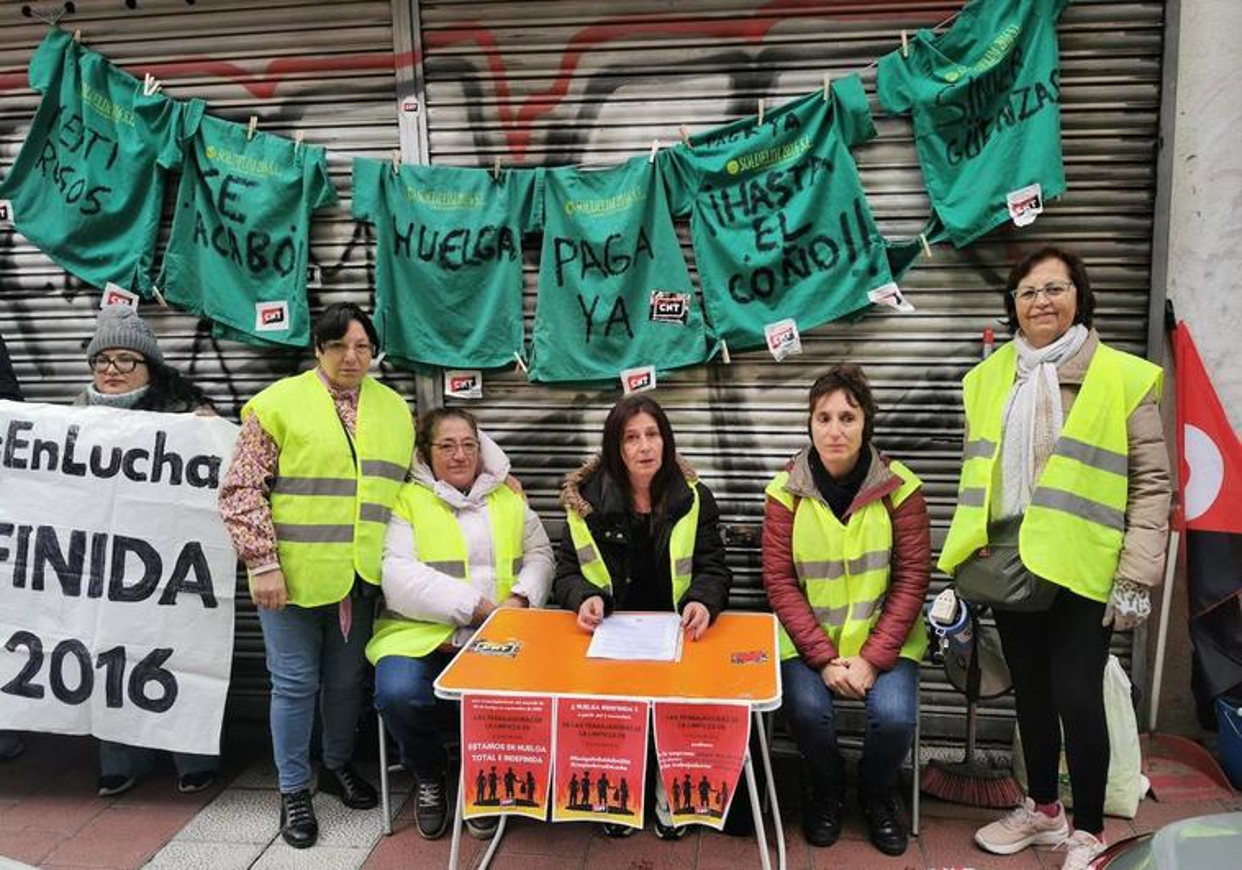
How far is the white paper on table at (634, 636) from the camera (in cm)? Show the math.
Opposite edges: (590, 640), (682, 640)
Real span parallel to the image plane ≈ 34.0 cm
Apparent span = 682 − 590 = 92 px
Focal length ≈ 850 px
Depth = focal length × real span ÷ apparent span = 850 × 34.0 ÷ 92 = 314.1 cm
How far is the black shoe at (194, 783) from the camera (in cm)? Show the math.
Opposite edges: (176, 785), (216, 779)
Real span parallel to the image plane ≈ 18.3 cm
Apparent span = √((216 − 176)² + (785 − 779)²) = 40 px
Depth = focal length × real span ÷ apparent span = 850 × 18.3 ÷ 40 = 388.9 cm
